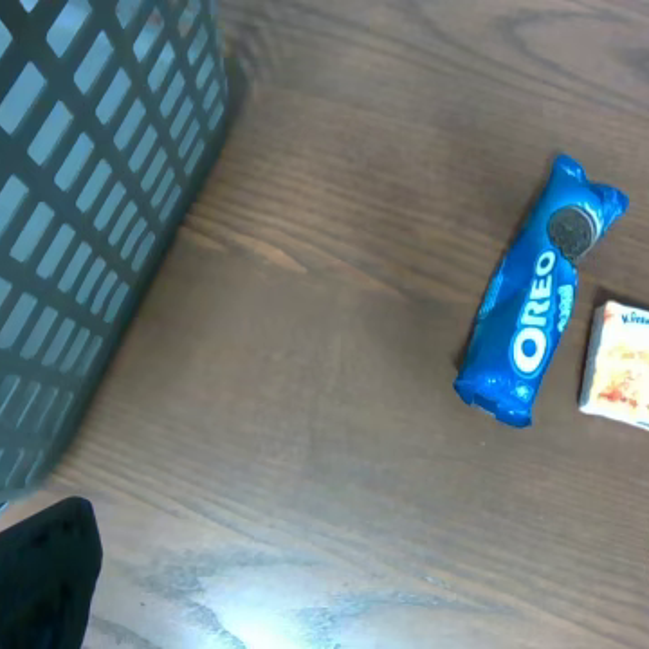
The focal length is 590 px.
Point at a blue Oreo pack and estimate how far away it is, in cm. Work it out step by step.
Pixel: (527, 305)
Opposite edges: (496, 272), (572, 306)
Size in pixels = √((572 − 496)² + (306 − 272)²) = 83 px
Real size ≈ 5.7 cm
Distance = focal length × real size ÷ size in pixels = 590 × 5.7 ÷ 83 = 40.5 cm
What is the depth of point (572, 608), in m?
0.364
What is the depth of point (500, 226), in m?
0.434
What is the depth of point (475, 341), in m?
0.393
